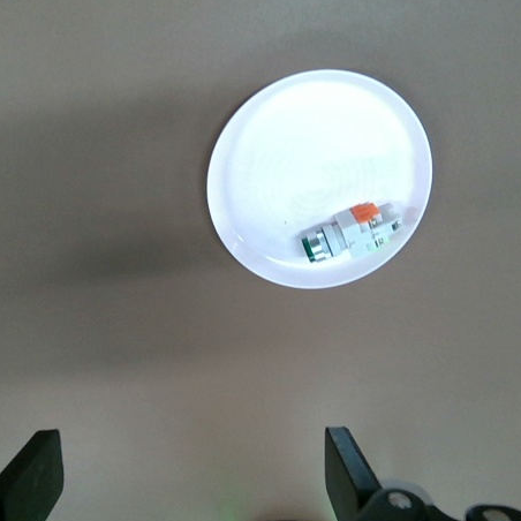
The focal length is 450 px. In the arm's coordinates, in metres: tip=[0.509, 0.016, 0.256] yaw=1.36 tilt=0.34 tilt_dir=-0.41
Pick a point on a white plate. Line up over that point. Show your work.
White plate: pixel (326, 141)
Spot straight below the gripper: (226, 215)
Gap right in the image ≈ 0.083 m
Gap up in the image ≈ 0.062 m
Image right, in the arm's axes = (cos(yaw), sin(yaw)) = (cos(1.36), sin(1.36)) = (0.209, 0.978)
Image up, in the arm's axes = (-sin(yaw), cos(yaw)) = (-0.978, 0.209)
Move = gap right × image right + gap up × image up = 0.083 × (0.209, 0.978) + 0.062 × (-0.978, 0.209) = (-0.043, 0.094) m
Target = tip + move = (0.509, 0.016) + (-0.043, 0.094) = (0.466, 0.110) m
Distance to move = √((-0.043)² + 0.094²) = 0.103 m
Already lined up (within 0.02 m)? 0.103 ≥ 0.02, so no
